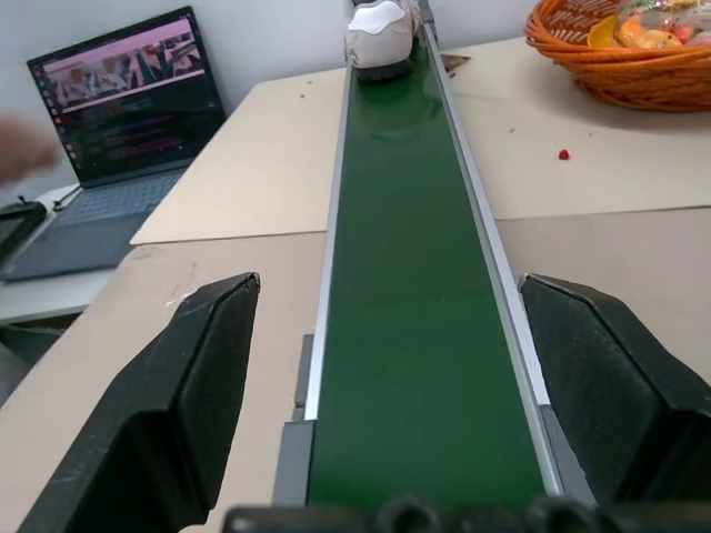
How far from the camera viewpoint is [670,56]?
0.312 metres

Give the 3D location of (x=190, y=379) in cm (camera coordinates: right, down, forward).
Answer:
(-2.4, 1.7, 6.4)

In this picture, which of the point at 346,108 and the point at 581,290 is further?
the point at 346,108

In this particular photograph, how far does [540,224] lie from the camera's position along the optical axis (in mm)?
311

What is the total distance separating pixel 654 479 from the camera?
65 mm

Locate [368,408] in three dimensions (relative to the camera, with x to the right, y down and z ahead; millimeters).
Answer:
(5, 53, 162)

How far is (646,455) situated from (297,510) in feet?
0.170

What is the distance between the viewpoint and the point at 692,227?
0.277 metres

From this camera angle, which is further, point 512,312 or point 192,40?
point 192,40

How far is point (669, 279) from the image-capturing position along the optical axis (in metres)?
0.252

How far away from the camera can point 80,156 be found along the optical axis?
76.0 centimetres

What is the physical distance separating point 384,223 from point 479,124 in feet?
0.808

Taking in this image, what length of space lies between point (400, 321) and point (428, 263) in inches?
1.46

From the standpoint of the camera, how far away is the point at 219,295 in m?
0.083

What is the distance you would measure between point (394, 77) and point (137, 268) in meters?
0.292

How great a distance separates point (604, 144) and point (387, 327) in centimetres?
28.9

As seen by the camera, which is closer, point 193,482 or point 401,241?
point 193,482

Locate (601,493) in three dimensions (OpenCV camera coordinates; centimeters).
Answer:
(4.1, 3.8, 7.1)

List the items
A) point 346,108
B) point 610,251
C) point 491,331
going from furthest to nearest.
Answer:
1. point 346,108
2. point 610,251
3. point 491,331

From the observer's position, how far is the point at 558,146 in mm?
376

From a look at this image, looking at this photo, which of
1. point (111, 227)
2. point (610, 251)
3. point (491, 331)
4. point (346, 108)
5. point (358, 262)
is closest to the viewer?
point (491, 331)

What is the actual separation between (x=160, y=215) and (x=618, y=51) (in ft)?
1.426

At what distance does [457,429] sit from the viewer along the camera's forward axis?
0.148 meters
